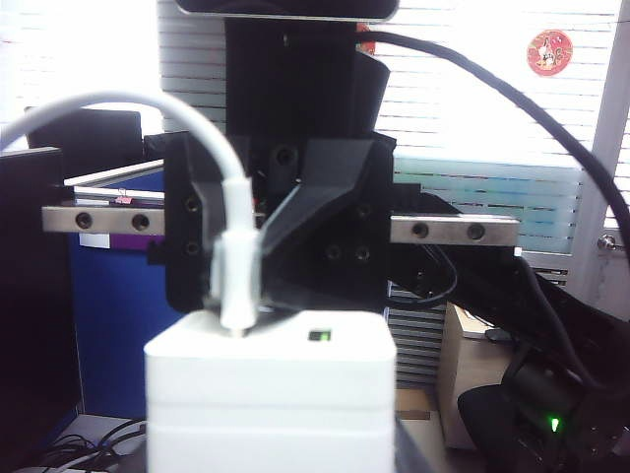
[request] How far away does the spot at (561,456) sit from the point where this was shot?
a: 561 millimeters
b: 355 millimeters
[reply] b
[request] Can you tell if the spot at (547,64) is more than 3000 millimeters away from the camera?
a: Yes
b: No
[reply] b
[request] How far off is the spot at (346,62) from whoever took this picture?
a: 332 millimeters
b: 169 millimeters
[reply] b
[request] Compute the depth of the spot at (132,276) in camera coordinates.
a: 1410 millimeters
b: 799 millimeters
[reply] b
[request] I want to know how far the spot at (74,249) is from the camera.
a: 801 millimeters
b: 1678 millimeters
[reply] a
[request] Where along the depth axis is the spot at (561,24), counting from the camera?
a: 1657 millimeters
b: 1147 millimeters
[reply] a
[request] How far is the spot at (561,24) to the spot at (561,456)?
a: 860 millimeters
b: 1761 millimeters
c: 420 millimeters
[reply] b
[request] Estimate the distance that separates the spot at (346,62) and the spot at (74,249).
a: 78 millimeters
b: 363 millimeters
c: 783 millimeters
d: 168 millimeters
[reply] c
